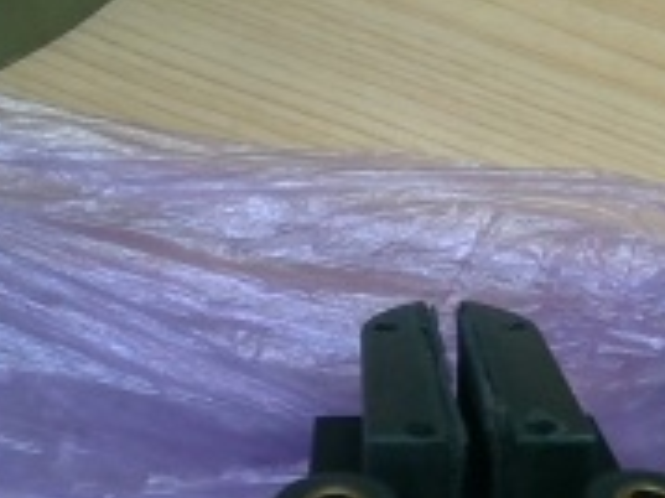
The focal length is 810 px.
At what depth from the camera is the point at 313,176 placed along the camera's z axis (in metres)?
0.127

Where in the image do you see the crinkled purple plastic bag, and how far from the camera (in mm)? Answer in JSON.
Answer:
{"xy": [16, 310], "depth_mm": 104}

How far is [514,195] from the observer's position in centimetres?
12.6

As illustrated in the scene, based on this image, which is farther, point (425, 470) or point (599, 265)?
point (599, 265)

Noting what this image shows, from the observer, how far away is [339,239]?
4.66 inches

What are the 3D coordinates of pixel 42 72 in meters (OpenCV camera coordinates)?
(-0.054, -0.033, 0.156)

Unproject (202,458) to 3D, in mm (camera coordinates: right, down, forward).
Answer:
(-15, 25, 95)

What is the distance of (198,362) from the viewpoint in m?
0.101

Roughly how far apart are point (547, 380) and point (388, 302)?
3.4 centimetres

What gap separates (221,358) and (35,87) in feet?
0.257

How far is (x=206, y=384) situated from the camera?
99 millimetres

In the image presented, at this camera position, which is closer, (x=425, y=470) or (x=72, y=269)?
(x=425, y=470)

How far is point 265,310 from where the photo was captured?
10.9cm

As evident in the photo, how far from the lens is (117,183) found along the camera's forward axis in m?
0.126

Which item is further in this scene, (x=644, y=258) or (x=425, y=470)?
(x=644, y=258)

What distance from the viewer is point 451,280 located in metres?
0.113

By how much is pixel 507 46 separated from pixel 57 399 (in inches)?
4.33
